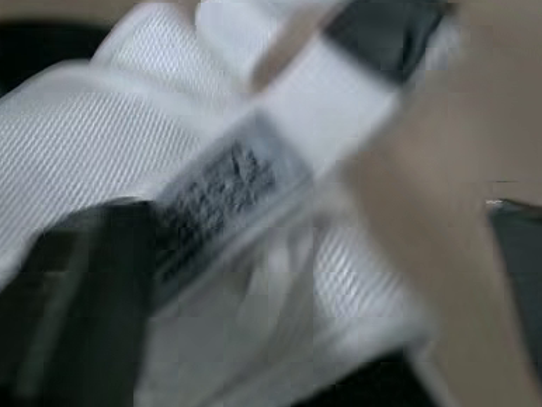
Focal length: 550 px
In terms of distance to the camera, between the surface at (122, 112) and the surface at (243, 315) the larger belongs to the surface at (122, 112).
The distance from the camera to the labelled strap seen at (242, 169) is 0.095 m.
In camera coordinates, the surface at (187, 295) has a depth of 0.095 m.
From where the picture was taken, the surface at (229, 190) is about 0.095 m away.
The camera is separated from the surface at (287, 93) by 0.102 m.
